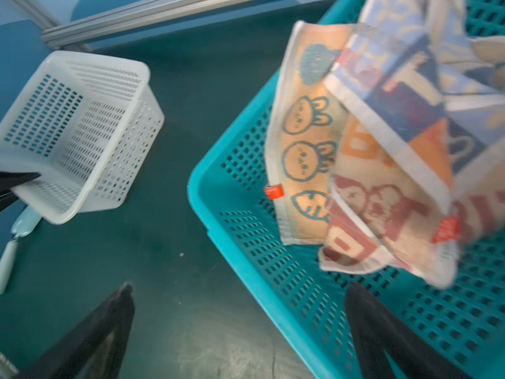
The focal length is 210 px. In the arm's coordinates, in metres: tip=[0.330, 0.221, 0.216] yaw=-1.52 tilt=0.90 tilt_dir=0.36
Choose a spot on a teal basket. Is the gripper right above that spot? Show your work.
Teal basket: at (201, 196)
Where the gripper would land: (277, 280)
Error right in the image ≈ -0.076 m
Error up in the image ≈ 0.080 m
Image right, in the arm's axes = (cos(yaw), sin(yaw)) = (cos(-1.52), sin(-1.52)) = (0.051, -0.999)
Image up, in the arm's axes = (-sin(yaw), cos(yaw)) = (0.999, 0.051)
Move = error right × image right + error up × image up = -0.076 × (0.051, -0.999) + 0.080 × (0.999, 0.051) = (0.076, 0.080) m
Target = tip + move = (0.330, 0.221) + (0.076, 0.080) = (0.406, 0.301) m
Length of the move = √(0.076² + 0.080²) = 0.110 m
Lined up (within 0.02 m)? 0.110 ≥ 0.02, so no
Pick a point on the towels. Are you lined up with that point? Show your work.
Towels: at (355, 157)
Where the gripper would land: (277, 280)
Error right in the image ≈ 0.086 m
Error up in the image ≈ 0.107 m
Image right, in the arm's axes = (cos(yaw), sin(yaw)) = (cos(-1.52), sin(-1.52)) = (0.051, -0.999)
Image up, in the arm's axes = (-sin(yaw), cos(yaw)) = (0.999, 0.051)
Move = error right × image right + error up × image up = 0.086 × (0.051, -0.999) + 0.107 × (0.999, 0.051) = (0.111, -0.080) m
Target = tip + move = (0.330, 0.221) + (0.111, -0.080) = (0.441, 0.141) m
Length of the move = √(0.111² + (-0.080)²) = 0.137 m
Lined up (within 0.02 m)? 0.137 ≥ 0.02, so no
